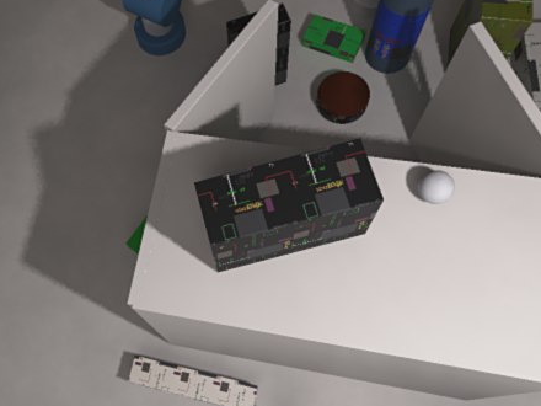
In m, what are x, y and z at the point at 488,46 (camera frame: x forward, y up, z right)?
(0.719, 0.178, 0.244)

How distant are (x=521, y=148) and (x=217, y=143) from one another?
13.74 inches

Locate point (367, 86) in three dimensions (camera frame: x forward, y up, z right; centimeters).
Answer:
(100.3, 19.0, 15.3)

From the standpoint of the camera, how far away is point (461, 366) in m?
0.59

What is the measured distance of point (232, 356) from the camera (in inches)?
34.31

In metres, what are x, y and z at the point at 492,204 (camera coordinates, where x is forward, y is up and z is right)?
(0.649, -0.003, 0.227)

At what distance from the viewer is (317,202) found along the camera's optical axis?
0.54 meters

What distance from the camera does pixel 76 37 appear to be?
1.08 metres

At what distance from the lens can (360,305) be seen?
60.8 cm

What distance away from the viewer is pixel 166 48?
1.04 meters

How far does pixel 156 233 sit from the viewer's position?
2.068 feet

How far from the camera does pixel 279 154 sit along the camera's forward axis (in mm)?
666

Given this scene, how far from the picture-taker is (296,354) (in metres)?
0.72
